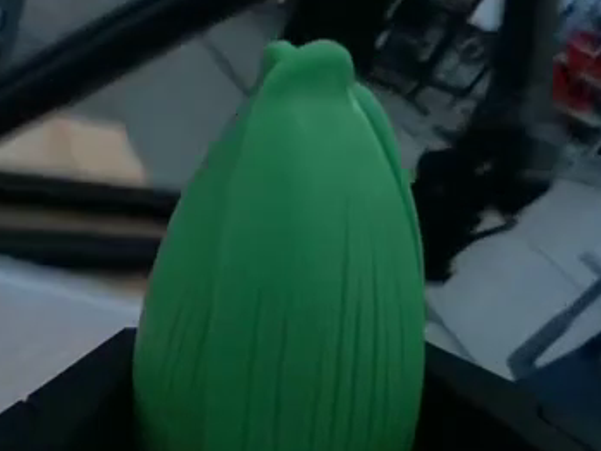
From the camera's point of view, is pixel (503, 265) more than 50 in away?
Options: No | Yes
Yes
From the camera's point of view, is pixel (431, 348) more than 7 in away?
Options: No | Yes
No
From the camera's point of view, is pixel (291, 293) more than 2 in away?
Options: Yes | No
Yes
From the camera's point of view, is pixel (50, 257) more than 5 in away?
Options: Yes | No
Yes
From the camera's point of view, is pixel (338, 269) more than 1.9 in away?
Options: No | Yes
Yes
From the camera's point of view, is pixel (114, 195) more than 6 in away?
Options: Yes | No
Yes
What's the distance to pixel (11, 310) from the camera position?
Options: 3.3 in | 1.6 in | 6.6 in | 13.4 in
6.6 in
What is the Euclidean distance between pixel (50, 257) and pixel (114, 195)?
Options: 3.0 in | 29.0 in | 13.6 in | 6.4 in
3.0 in
